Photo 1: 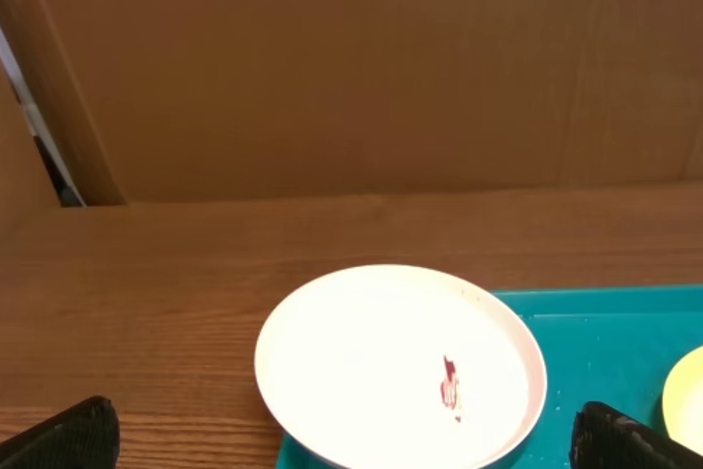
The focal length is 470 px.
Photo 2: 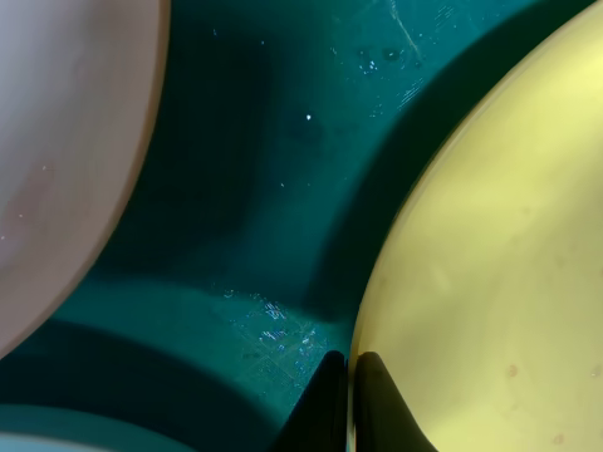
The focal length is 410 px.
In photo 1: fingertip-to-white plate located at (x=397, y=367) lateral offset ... right 36 mm
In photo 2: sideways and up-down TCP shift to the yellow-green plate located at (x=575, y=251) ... right 61 mm; up 19 mm
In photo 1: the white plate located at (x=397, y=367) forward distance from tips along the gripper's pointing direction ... 184 mm
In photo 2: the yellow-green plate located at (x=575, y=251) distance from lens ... 108 mm
